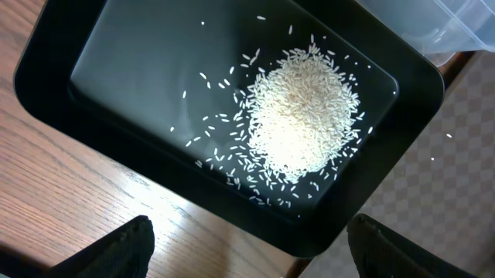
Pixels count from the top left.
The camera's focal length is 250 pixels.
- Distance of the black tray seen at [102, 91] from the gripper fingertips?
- Something like 18.3cm.
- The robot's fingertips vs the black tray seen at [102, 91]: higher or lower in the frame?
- In the frame, the robot's fingertips appear lower than the black tray seen at [102, 91].
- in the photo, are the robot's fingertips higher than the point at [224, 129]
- No.
